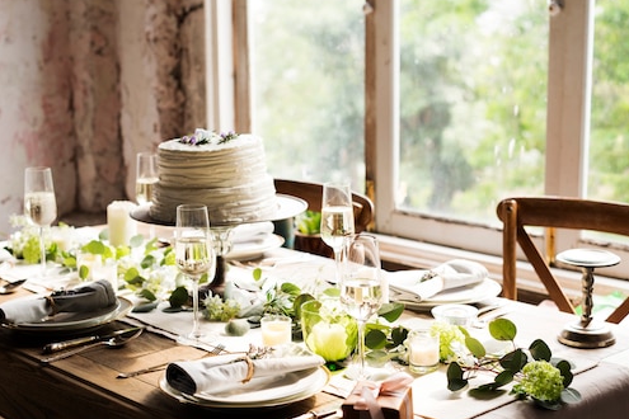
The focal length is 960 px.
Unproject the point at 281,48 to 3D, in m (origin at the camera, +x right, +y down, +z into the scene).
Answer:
(-0.12, -0.57, 3.44)

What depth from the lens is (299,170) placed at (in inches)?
135

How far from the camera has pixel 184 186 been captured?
1.85m

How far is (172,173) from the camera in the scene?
187cm

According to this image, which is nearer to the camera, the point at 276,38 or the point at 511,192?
the point at 511,192

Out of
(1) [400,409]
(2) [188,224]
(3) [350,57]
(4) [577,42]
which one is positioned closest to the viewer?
(1) [400,409]

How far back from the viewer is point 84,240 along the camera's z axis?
2467 millimetres

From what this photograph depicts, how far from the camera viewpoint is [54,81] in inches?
150

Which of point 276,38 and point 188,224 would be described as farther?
point 276,38

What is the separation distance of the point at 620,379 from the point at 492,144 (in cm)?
139

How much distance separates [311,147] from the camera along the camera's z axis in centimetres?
338

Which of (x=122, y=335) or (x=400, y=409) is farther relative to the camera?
(x=122, y=335)

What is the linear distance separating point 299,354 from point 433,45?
65.4 inches

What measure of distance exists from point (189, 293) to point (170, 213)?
214mm

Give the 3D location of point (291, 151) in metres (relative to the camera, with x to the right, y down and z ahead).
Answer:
(-0.08, -0.21, 3.45)

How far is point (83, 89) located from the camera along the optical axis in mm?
3839

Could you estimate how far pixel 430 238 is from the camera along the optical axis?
3.03 meters

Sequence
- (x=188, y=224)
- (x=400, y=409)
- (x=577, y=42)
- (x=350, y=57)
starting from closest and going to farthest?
(x=400, y=409)
(x=188, y=224)
(x=577, y=42)
(x=350, y=57)

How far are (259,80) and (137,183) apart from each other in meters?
1.29

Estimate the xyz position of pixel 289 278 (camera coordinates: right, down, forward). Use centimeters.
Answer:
(-6, 15, 213)

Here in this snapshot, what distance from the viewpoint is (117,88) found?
3830 mm

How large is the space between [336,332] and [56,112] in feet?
8.49

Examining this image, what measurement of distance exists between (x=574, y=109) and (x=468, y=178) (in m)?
0.45
